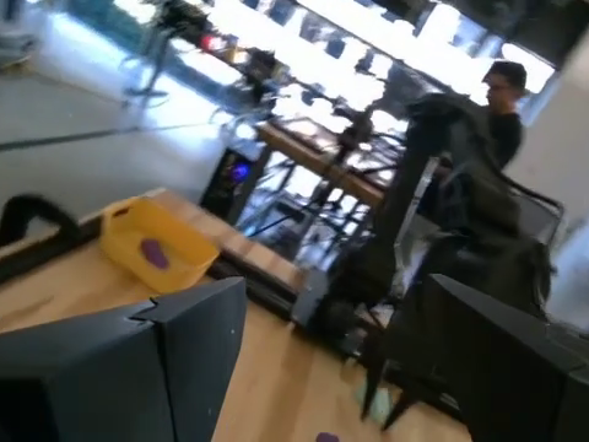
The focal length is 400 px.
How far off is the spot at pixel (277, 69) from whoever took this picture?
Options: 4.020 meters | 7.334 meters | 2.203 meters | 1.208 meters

4.020 meters

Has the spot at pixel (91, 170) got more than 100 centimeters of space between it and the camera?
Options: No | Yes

Yes

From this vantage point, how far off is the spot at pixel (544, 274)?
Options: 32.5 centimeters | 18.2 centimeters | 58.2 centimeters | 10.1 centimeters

32.5 centimeters

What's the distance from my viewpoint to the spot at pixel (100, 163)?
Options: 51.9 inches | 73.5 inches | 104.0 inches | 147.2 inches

104.0 inches

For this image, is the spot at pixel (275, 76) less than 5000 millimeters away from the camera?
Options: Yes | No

Yes

